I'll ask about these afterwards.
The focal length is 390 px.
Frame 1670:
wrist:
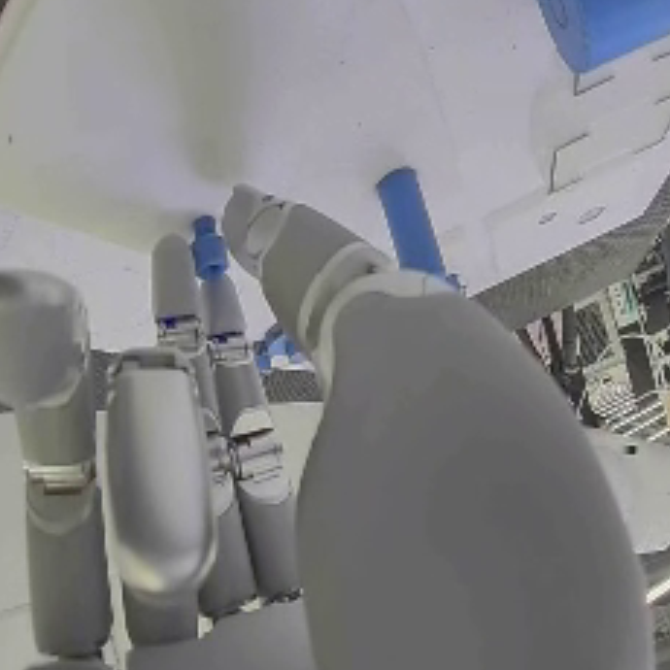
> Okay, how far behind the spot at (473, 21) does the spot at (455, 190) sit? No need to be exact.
Around 86mm.
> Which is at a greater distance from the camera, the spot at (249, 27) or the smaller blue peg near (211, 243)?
The smaller blue peg near (211, 243).
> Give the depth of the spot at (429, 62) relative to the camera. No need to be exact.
Around 115mm.
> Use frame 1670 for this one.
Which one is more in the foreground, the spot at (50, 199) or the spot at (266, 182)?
The spot at (50, 199).
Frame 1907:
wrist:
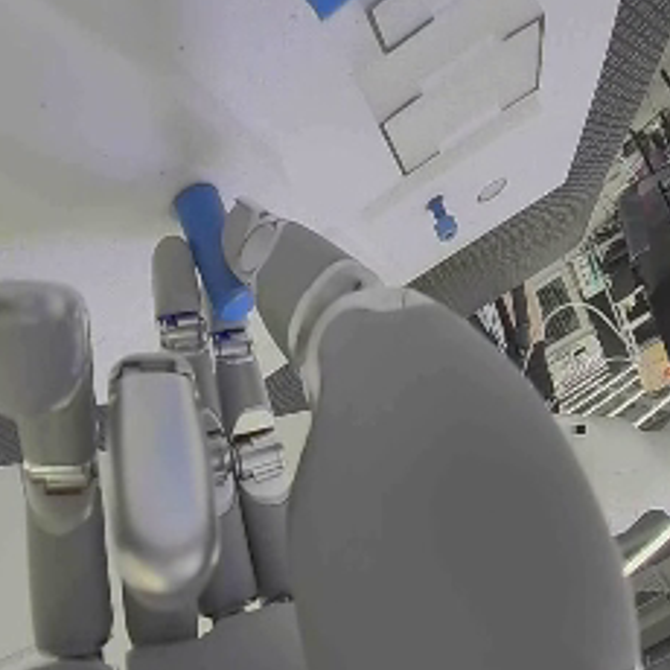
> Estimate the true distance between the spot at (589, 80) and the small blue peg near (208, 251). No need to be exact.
Around 230mm.
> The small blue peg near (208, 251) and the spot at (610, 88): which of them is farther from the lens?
The spot at (610, 88).
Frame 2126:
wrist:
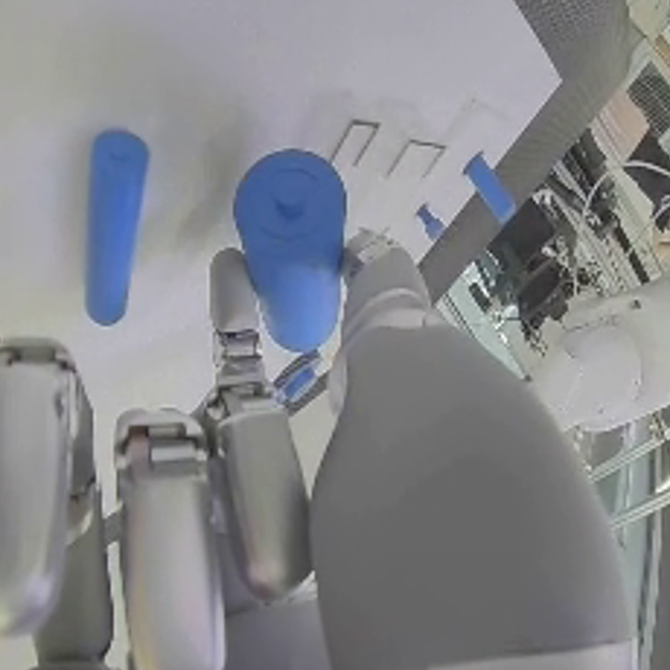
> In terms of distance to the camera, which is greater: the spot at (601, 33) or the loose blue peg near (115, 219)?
The spot at (601, 33).
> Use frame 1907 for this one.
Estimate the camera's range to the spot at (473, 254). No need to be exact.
Around 388mm.
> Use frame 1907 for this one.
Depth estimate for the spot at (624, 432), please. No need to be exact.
Around 348mm.
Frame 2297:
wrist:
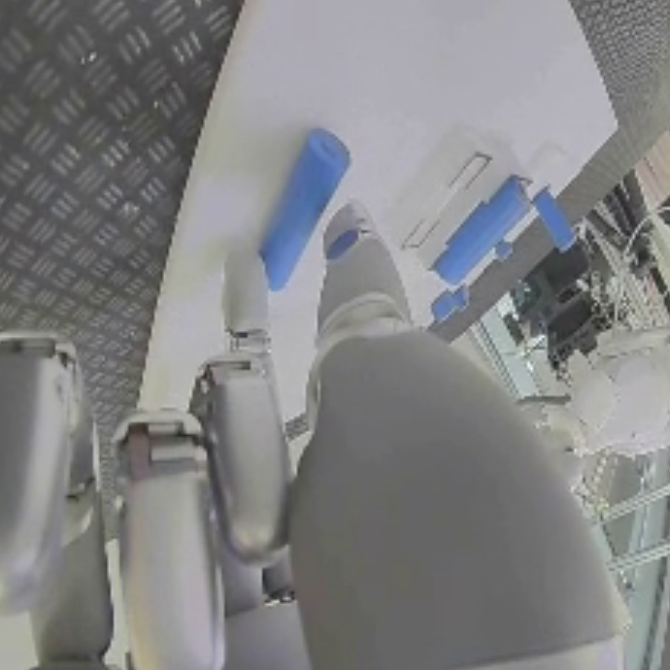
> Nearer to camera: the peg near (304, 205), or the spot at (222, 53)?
The spot at (222, 53).
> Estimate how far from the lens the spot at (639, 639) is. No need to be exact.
Around 1624mm.
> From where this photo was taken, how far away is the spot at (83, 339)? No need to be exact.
Around 126mm.
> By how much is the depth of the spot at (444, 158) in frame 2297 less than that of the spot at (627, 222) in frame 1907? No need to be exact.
1668mm.
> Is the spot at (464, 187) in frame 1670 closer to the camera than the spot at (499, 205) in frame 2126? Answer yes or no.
Yes.
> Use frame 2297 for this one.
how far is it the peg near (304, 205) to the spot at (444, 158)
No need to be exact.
Around 84mm.
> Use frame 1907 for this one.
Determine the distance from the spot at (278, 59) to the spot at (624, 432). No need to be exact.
Around 434mm.
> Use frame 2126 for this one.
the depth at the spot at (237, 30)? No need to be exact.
Around 90mm.
